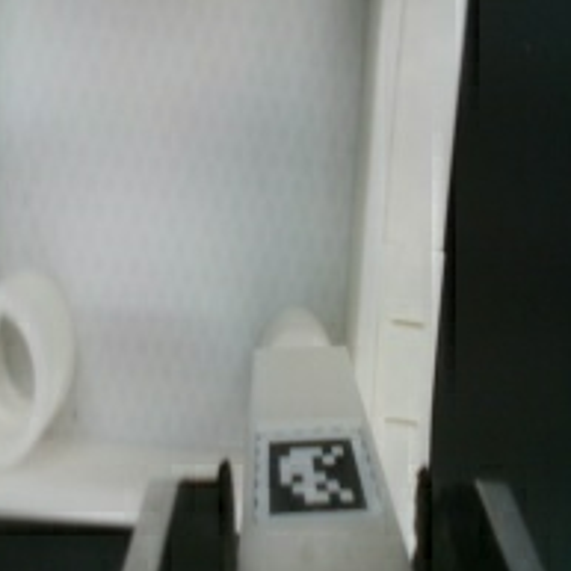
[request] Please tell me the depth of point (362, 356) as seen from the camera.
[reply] 0.162 metres
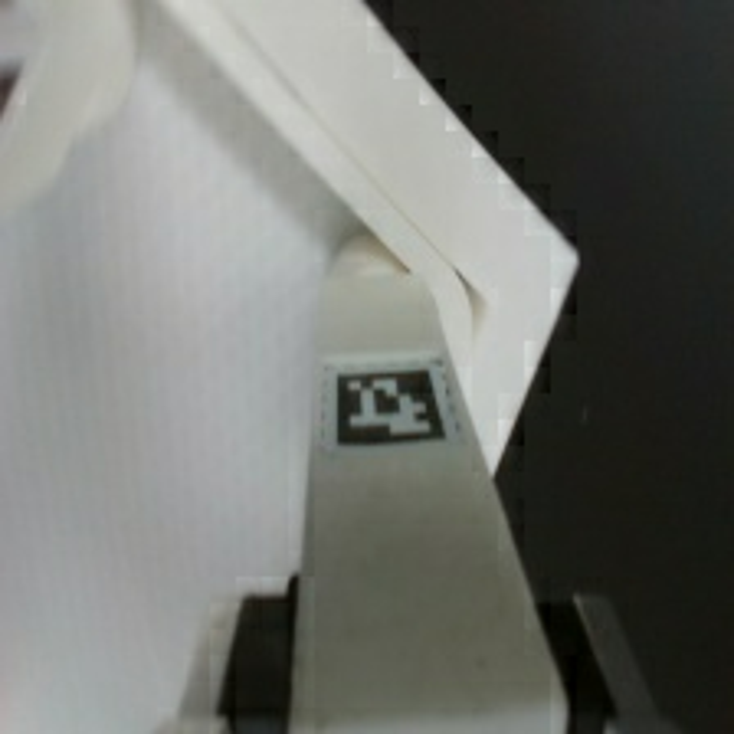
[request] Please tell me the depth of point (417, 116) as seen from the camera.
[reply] 0.144 metres
